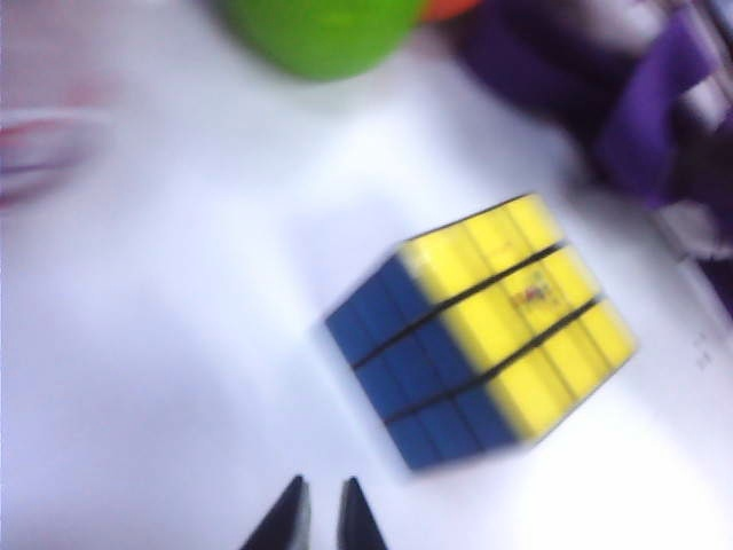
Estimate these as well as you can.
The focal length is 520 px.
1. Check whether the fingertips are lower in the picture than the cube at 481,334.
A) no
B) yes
B)
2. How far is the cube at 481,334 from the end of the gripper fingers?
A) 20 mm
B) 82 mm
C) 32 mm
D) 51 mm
D)
